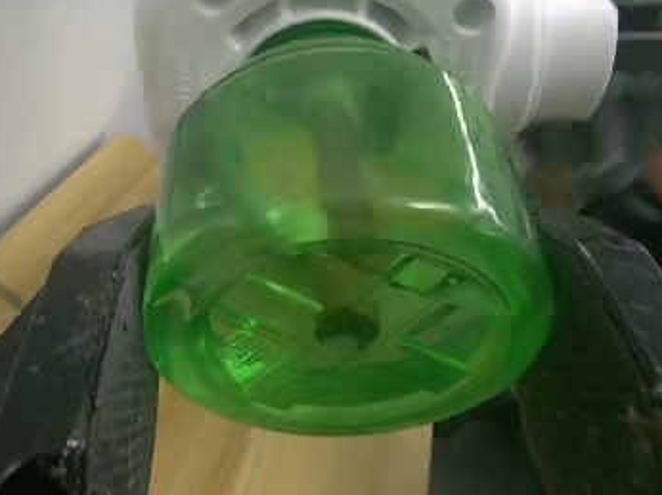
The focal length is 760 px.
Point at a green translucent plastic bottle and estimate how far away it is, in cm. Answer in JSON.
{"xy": [349, 272], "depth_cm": 7.4}
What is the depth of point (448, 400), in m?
0.087
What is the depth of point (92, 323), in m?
0.069
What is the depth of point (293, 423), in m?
0.090
